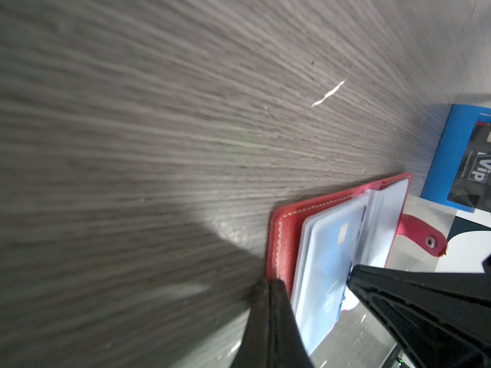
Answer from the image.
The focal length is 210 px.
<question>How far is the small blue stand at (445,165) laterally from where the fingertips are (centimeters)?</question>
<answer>Roughly 20.0 cm right for the small blue stand at (445,165).</answer>
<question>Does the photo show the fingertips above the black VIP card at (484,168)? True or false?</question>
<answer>False.</answer>
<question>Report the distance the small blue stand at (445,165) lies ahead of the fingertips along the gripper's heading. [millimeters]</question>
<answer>146 mm ahead.</answer>
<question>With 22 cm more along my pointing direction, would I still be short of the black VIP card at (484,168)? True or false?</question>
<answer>false</answer>
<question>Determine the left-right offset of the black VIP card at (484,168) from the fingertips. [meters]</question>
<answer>It comes to 0.234 m right.</answer>
